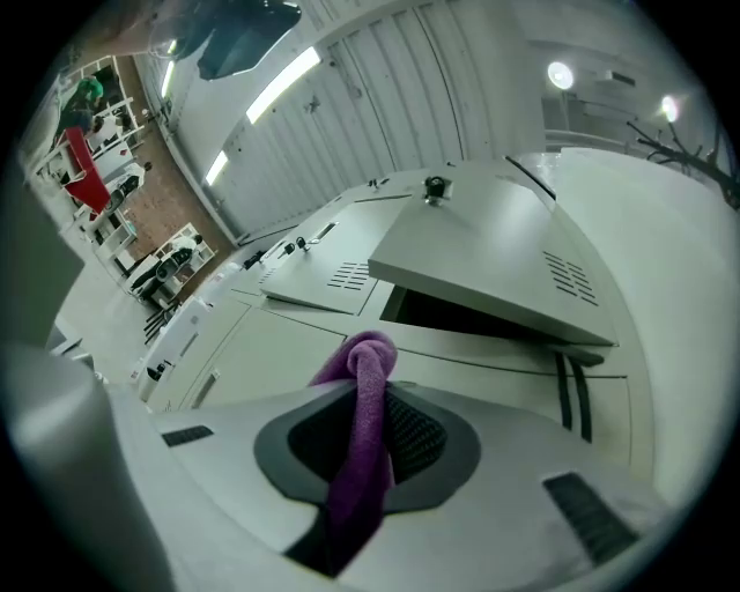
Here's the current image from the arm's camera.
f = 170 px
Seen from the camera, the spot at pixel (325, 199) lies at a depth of 7.6 feet.
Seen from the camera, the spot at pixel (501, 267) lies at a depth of 0.4 feet.
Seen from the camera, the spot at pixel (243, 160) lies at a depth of 6.9 feet.
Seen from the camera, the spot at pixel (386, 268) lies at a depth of 0.4 feet.
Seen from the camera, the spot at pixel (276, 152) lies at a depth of 6.2 feet.
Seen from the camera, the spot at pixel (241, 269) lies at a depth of 4.5 feet.
